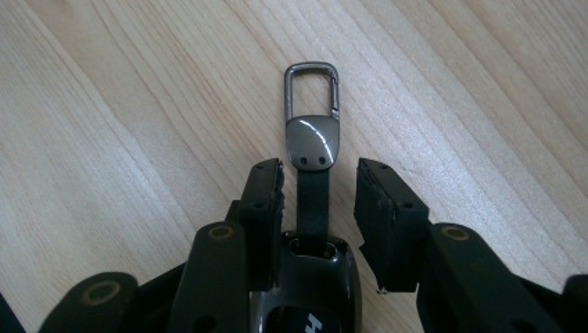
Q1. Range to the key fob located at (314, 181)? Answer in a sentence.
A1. I'd say 112 mm.

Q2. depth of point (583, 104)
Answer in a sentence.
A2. That's 114 mm.

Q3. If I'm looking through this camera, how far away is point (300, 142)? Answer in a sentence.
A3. It's about 113 mm away.

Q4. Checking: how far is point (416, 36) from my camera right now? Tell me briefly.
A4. Depth: 119 mm.

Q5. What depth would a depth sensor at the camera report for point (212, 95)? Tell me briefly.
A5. 125 mm or so.

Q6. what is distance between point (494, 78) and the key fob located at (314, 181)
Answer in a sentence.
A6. That's roughly 81 mm.

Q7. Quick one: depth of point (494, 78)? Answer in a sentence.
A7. It's 116 mm away.

